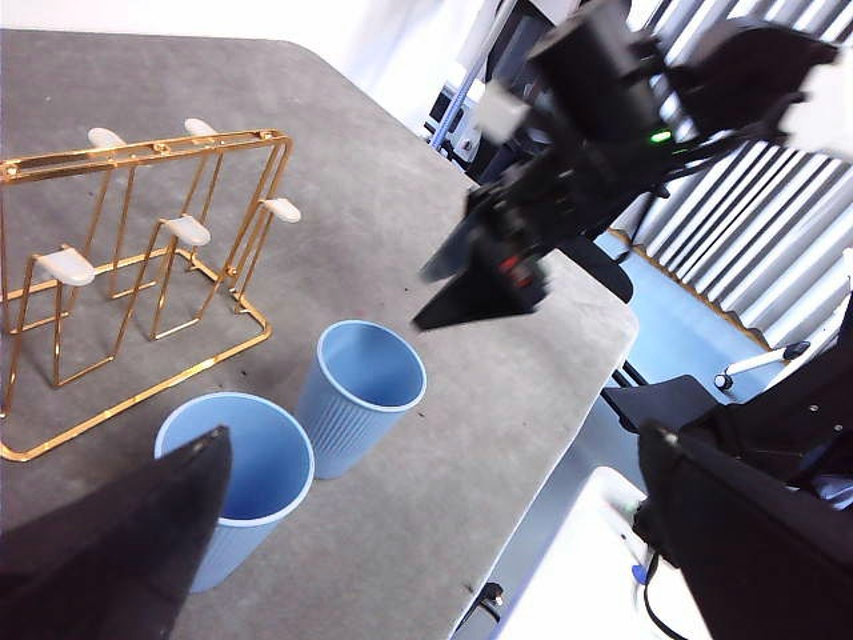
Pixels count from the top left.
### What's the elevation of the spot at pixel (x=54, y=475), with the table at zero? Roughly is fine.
0 inches.

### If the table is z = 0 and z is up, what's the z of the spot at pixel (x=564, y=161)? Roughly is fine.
11 inches.

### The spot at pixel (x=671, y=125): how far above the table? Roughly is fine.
13 inches.

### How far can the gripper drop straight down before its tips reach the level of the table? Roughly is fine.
12 inches.

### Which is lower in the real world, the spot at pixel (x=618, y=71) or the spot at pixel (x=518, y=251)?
The spot at pixel (x=518, y=251).

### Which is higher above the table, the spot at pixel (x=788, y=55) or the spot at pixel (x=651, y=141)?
The spot at pixel (x=788, y=55).

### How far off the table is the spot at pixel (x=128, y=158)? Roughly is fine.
7 inches.

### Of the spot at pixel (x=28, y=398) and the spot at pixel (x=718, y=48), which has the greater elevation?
The spot at pixel (x=718, y=48).

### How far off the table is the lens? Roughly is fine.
15 inches.

